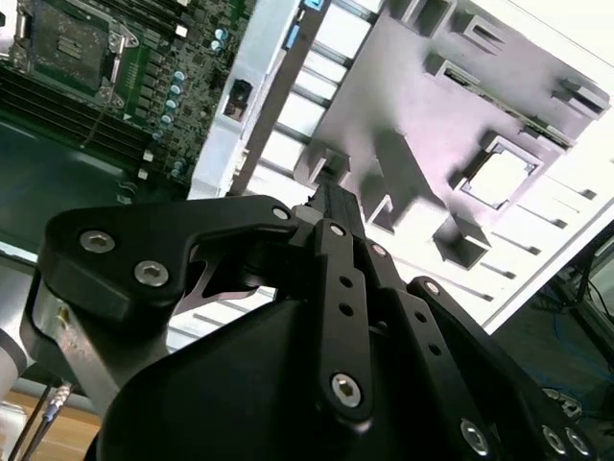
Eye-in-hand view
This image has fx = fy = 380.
The camera is separated from the spot at (286,23) by 16.9 centimetres.
The camera is separated from the spot at (115,105) by 33.9 centimetres.
The camera is separated from the spot at (275,386) by 6.7 centimetres.
The camera is separated from the spot at (139,152) by 36.1 centimetres.
The camera is separated from the spot at (271,16) by 16.7 centimetres.
The camera is separated from the spot at (282,117) by 36.0 centimetres.
The depth of the spot at (392,102) is 34.4 centimetres.
